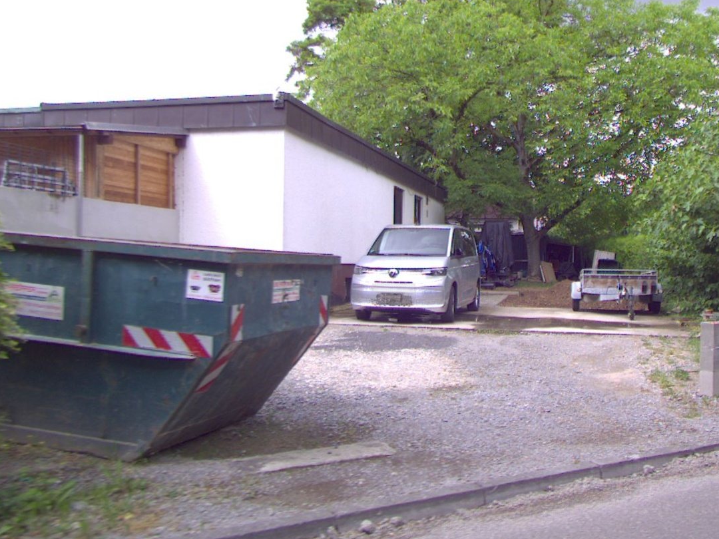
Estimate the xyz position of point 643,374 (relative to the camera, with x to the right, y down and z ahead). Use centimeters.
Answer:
(338, 121, 747)

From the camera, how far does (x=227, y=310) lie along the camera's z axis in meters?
4.67

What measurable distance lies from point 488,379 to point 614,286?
699 cm

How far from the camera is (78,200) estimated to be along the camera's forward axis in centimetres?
1053

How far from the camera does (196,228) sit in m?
12.7

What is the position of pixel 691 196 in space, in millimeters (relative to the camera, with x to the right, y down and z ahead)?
(5081, -1072, 9523)

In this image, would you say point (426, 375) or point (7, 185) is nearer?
point (426, 375)

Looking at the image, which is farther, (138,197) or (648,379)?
(138,197)

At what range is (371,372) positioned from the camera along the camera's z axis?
8040mm

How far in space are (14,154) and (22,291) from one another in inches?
286

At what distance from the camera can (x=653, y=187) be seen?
428 inches

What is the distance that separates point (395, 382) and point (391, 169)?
11.8m

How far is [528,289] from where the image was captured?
66.3 feet

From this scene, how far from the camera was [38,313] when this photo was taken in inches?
195

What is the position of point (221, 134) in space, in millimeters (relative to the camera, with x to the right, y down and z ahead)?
(-2493, -2372, 12435)

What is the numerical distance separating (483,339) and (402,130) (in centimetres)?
1721

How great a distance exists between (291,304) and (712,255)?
396 inches

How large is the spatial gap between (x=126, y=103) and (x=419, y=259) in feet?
20.5

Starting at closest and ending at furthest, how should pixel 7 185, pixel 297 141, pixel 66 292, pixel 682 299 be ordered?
pixel 66 292 → pixel 7 185 → pixel 297 141 → pixel 682 299

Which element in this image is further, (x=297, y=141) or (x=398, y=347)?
(x=297, y=141)

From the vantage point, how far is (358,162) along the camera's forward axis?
16220mm

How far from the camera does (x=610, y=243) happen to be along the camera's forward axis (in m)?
23.2

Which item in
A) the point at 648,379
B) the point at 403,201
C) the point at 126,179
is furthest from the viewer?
the point at 403,201
